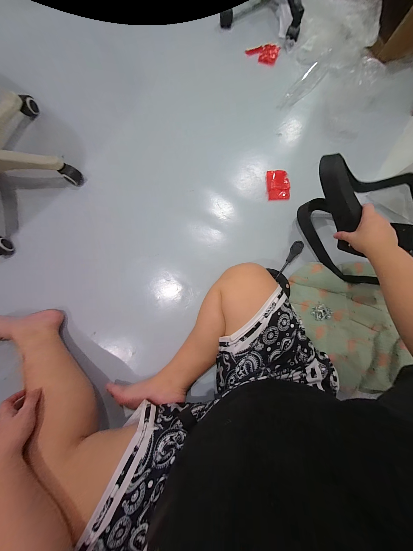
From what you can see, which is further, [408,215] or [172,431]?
[408,215]

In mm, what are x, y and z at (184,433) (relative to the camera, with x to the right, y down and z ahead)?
(-44, 313, 349)

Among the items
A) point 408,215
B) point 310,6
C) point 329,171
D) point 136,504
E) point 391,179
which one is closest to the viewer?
point 136,504

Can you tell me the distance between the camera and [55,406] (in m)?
0.370

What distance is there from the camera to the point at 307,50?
69.2 cm

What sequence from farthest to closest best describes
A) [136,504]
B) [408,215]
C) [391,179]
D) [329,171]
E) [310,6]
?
[310,6] → [408,215] → [391,179] → [329,171] → [136,504]

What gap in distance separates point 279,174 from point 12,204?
0.924m

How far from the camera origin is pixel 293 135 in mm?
733

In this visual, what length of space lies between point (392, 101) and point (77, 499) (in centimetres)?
140.4

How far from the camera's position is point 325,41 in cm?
67.5

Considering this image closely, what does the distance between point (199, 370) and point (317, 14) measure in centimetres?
130.1

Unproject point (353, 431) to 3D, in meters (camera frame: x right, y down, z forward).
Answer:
(0.286, 0.303, 0.343)

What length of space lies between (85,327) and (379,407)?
719mm

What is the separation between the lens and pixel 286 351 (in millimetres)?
351

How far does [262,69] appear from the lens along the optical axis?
2.355 feet

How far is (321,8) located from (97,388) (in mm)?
1487

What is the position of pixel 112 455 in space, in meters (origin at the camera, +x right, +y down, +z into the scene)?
(-0.189, 0.362, 0.355)

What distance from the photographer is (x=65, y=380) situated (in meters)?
0.435

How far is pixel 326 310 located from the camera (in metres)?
0.521

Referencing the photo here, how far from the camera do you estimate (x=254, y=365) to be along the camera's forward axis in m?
0.354

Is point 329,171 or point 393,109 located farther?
point 393,109

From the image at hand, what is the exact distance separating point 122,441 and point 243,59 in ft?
4.374
